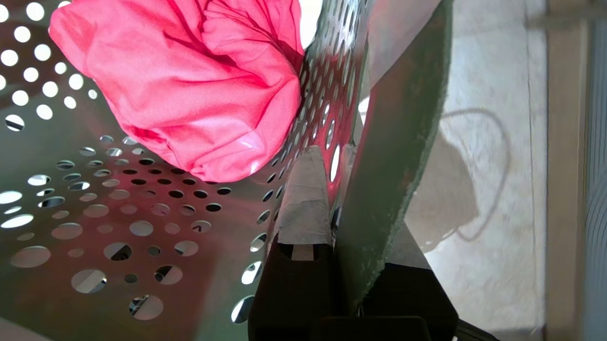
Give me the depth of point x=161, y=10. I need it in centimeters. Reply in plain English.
The estimated depth of point x=161, y=10 from the camera is 22.0 cm.
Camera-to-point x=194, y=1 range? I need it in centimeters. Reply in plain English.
Looking through the camera, point x=194, y=1 is about 22.7 cm away.
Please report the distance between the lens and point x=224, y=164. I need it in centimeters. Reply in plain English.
Seen from the camera, point x=224, y=164 lies at a depth of 23.8 cm.
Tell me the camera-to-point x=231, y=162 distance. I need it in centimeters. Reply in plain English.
The distance from the camera to point x=231, y=162 is 23.7 cm.
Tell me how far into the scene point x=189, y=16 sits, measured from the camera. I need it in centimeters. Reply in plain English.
Point x=189, y=16 appears at a camera distance of 23.0 cm.
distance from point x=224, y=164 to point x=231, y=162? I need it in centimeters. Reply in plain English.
Straight-line distance, point x=224, y=164 to point x=231, y=162: 0.5 cm.
